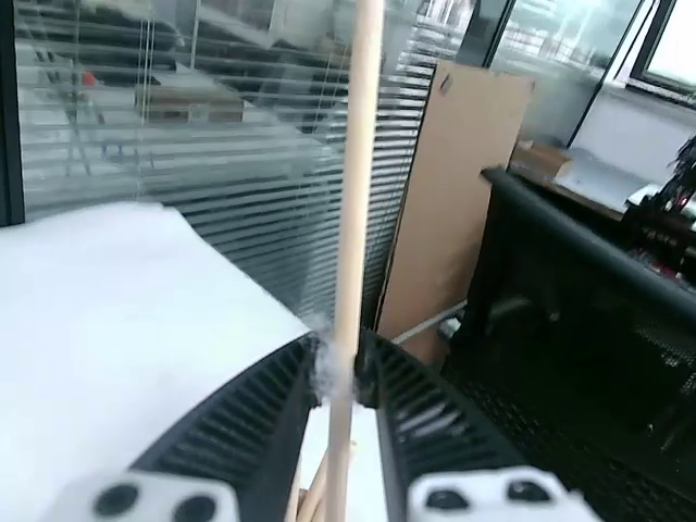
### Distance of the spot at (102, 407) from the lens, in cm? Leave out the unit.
39.8

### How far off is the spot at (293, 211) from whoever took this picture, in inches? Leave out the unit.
37.2

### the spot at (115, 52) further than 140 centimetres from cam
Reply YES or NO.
NO

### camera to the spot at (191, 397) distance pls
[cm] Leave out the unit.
42.9

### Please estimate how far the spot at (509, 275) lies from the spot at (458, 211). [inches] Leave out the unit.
27.8

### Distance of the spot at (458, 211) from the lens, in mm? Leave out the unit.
1297

